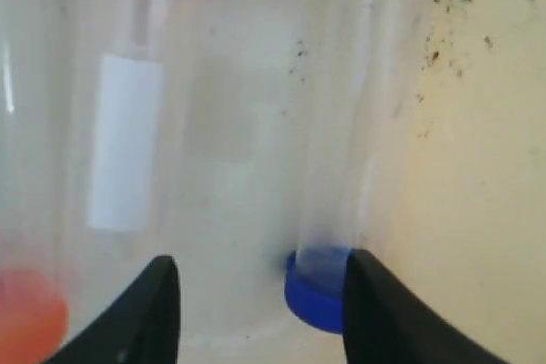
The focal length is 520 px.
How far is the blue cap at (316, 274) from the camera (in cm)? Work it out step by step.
Physical span ≈ 2.5 cm
Edge pixels: (312, 325), (319, 247)
Span in pixels = √((319 − 312)² + (325 − 247)²) = 78 px
Depth = focal length × physical span ÷ span in pixels = 520 × 2.5 ÷ 78 = 16.7 cm
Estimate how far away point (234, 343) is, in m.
0.18
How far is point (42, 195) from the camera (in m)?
0.14
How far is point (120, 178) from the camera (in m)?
0.15
